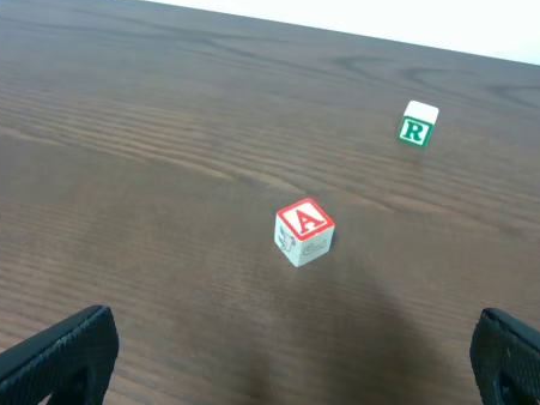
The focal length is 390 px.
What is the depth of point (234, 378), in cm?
21.5
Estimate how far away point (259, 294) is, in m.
0.255
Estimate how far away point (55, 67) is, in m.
0.439
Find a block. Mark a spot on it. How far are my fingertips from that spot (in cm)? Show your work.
Where the fingertips would meet: pixel (287, 327), depth ≈ 9.5 cm
Block: pixel (303, 221), depth ≈ 26.3 cm
Forward = object depth - fingertip depth = 26.3 - 9.5 = 16.8 cm
Right of the fingertips ≈ 0.9 cm
Down from the fingertips ≈ -1.3 cm
Straight-line distance = sqrt(forward^2 + right^2 + down^2) = sqrt(16.8^2 + 0.9^2 + (-1.3)^2) = 16.9 cm
